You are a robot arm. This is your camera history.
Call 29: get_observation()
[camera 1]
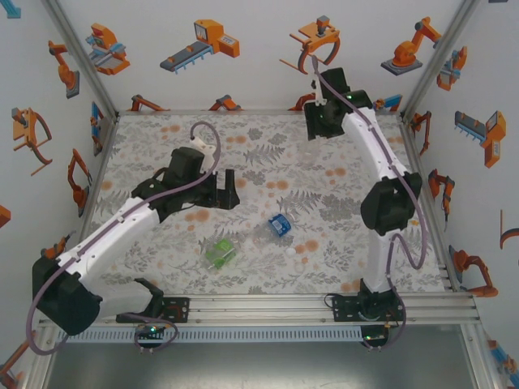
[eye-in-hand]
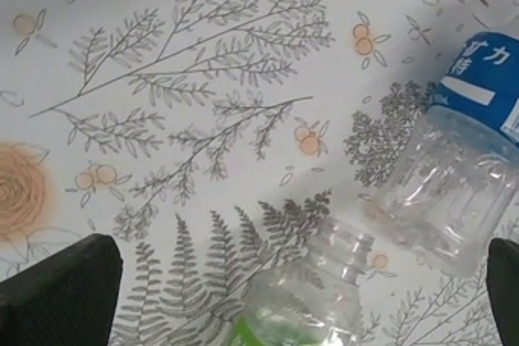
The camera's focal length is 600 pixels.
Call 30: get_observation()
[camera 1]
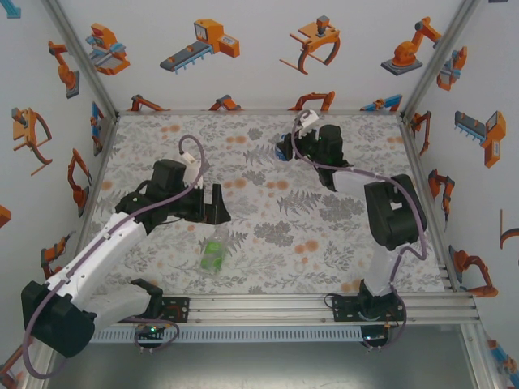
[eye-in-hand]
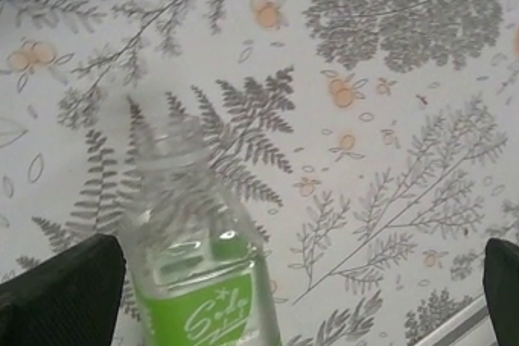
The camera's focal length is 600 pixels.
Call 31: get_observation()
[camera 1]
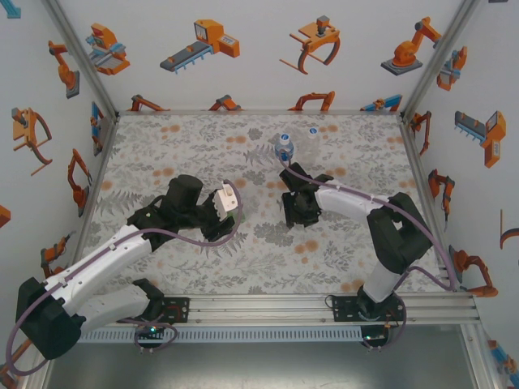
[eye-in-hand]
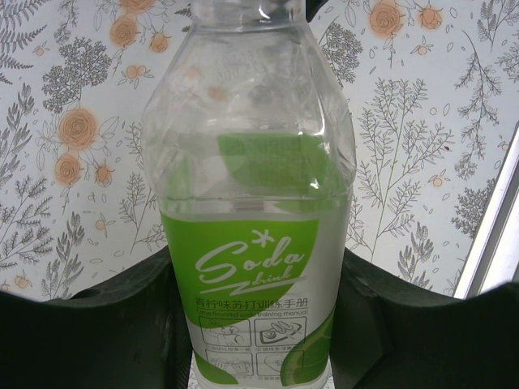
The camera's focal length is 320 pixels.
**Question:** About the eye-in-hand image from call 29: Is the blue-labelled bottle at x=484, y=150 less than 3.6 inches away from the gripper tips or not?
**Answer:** Nope.

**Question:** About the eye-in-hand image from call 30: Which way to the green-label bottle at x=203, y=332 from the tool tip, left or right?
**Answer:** Left.

